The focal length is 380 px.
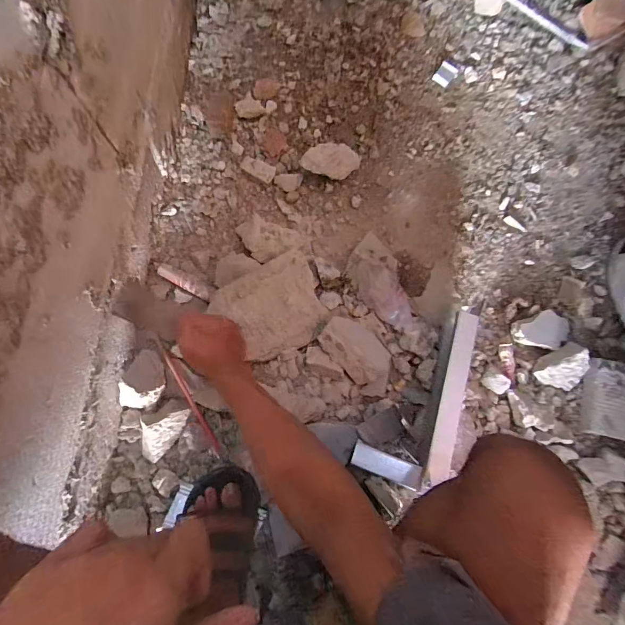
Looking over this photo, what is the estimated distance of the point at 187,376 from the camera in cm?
61.4

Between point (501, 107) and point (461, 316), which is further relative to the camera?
point (501, 107)

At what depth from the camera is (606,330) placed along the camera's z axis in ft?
2.326

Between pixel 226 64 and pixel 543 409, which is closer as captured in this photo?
pixel 543 409

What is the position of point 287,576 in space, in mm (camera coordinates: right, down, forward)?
(-40, 426, 616)

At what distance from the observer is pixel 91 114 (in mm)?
426

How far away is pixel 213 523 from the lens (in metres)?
0.542

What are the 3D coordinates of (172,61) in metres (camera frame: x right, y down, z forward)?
(-0.231, -0.416, 0.634)

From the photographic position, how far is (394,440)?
64.1 centimetres

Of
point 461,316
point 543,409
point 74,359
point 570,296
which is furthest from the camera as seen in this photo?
point 570,296

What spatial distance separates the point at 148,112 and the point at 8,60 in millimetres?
277

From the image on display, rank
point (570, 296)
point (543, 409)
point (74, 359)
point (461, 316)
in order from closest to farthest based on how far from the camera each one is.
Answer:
1. point (74, 359)
2. point (461, 316)
3. point (543, 409)
4. point (570, 296)

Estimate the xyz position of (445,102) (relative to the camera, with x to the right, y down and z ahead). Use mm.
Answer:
(286, -449, 805)

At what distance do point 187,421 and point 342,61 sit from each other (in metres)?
0.757

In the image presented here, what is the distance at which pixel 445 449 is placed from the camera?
561mm

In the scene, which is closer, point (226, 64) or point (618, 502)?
point (618, 502)

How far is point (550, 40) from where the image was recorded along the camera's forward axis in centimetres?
83.3

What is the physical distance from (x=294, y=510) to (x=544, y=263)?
26.93 inches

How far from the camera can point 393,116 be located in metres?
0.785

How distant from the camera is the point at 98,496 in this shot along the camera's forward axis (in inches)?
22.08

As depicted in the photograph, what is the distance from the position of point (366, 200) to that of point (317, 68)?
0.954ft

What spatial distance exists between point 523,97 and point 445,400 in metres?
0.688

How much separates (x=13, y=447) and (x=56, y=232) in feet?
0.692
